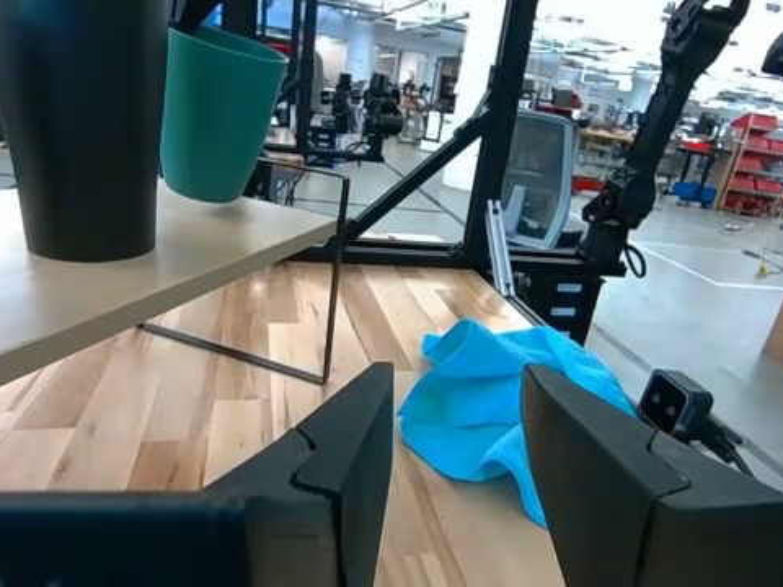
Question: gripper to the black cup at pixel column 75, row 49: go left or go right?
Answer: Should be left.

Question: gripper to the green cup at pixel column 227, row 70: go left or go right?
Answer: Should be left.

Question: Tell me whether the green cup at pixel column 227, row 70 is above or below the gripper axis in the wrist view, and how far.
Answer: About 3.0 in up.

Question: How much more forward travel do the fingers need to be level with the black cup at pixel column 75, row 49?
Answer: Roughly 5.5 in ahead of the tips.

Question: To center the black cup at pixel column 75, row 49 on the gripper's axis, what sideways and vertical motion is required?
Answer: It's 5.9 in left and 3.1 in up.

